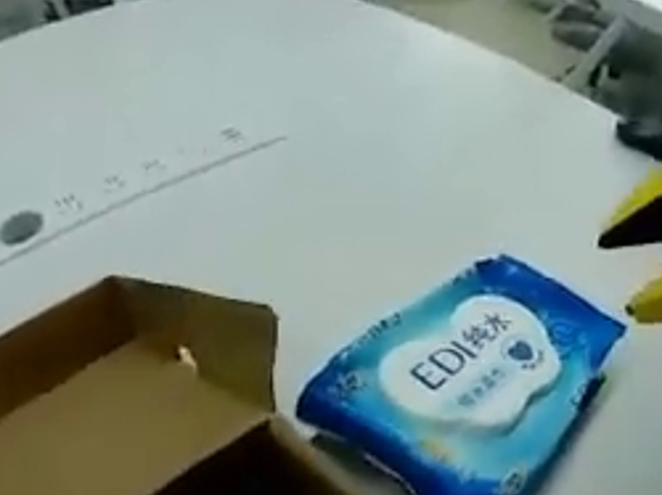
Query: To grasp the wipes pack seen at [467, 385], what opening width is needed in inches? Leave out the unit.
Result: 4.5
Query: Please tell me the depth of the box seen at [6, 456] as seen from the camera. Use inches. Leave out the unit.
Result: 8.4
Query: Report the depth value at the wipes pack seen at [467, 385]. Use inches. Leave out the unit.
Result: 11.0
